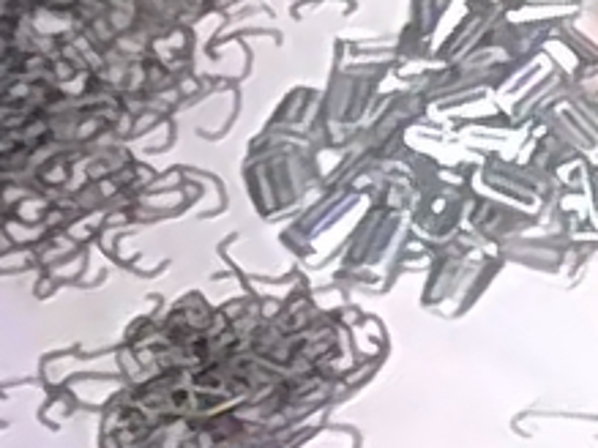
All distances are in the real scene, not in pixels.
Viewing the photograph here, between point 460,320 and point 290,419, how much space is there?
0.085m

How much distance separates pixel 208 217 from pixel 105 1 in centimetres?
15.4

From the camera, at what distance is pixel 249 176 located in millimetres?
755

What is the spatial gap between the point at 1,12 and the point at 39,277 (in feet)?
0.564

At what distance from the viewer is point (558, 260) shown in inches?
27.75

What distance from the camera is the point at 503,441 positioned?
2.126ft

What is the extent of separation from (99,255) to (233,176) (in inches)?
2.75

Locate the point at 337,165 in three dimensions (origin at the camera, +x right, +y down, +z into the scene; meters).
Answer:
(0.017, -0.026, 0.751)

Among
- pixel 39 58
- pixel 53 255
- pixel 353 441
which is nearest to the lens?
pixel 353 441

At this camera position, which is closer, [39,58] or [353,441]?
[353,441]

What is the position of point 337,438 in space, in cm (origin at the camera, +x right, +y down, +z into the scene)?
(1.5, 8.4, 65.5)

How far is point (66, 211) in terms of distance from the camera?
0.749 metres

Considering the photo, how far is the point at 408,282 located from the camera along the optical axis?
70.3 centimetres

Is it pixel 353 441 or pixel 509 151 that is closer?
pixel 353 441

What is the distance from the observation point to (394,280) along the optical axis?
70.3 cm

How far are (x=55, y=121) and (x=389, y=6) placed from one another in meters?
0.167

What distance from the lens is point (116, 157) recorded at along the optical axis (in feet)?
2.524

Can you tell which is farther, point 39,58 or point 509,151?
point 39,58

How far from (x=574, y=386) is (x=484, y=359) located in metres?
0.040

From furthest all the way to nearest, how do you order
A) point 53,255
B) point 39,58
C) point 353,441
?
point 39,58
point 53,255
point 353,441

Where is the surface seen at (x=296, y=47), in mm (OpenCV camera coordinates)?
(-1, -85, 809)

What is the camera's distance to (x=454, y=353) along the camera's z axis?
0.680 meters

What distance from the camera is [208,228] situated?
739 mm
